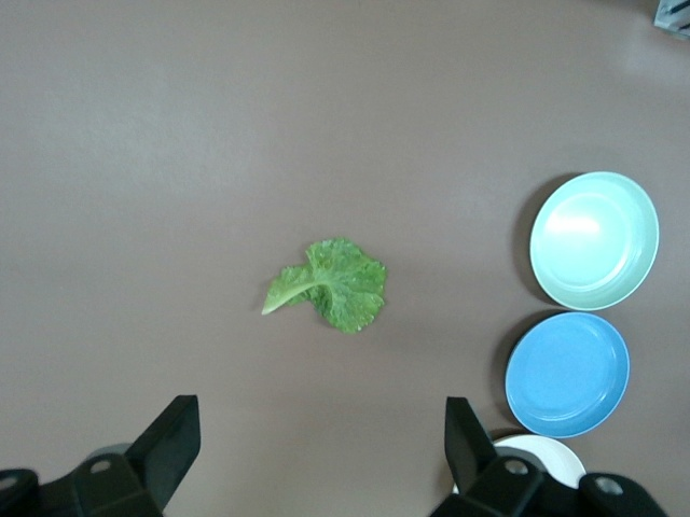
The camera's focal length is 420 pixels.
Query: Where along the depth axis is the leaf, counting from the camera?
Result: 566 mm
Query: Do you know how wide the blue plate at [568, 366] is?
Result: 199 mm
